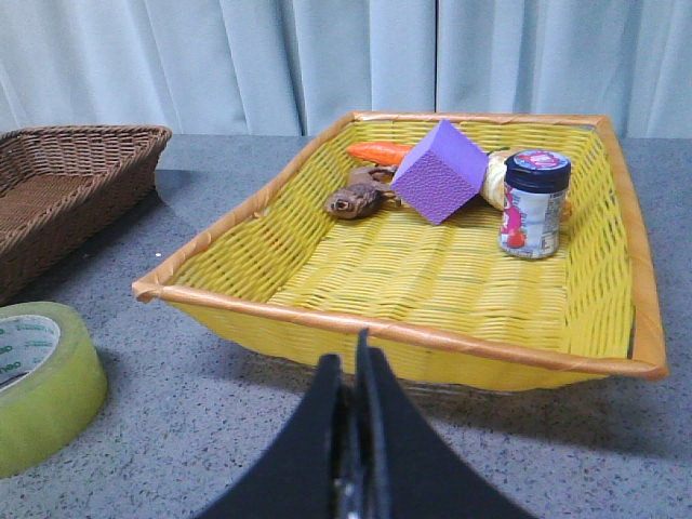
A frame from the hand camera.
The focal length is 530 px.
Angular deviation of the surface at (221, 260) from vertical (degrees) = 30
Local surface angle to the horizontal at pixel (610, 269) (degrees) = 65
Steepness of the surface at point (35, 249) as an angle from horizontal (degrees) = 64
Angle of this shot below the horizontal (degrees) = 32
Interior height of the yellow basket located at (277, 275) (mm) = 72
